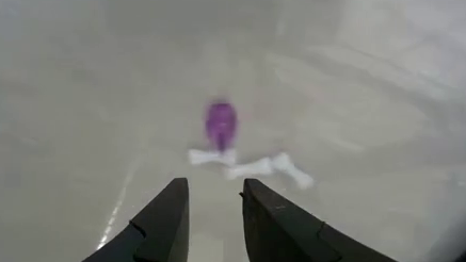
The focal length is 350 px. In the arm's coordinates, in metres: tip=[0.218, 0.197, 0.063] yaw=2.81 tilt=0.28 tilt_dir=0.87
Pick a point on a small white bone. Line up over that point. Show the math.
Small white bone: at (283, 164)
Where the gripper would land: (227, 101)
Gap right in the picture ≈ 0.031 m
Gap up in the picture ≈ -0.035 m
Picture right, in the arm's axes = (cos(yaw), sin(yaw)) = (cos(2.81), sin(2.81)) = (-0.946, 0.326)
Picture up, in the arm's axes = (-sin(yaw), cos(yaw)) = (-0.326, -0.946)
Move = gap right * picture right + gap up * picture up = 0.031 * (-0.946, 0.326) + (-0.035) * (-0.326, -0.946) = (-0.018, 0.043) m
Target = tip + move = (0.218, 0.197) + (-0.018, 0.043) = (0.200, 0.240) m
Distance to move = sqrt((-0.018)^2 + 0.043^2) = 0.047 m
Already lined up (within 0.02 m)? 0.047 >= 0.02, so no
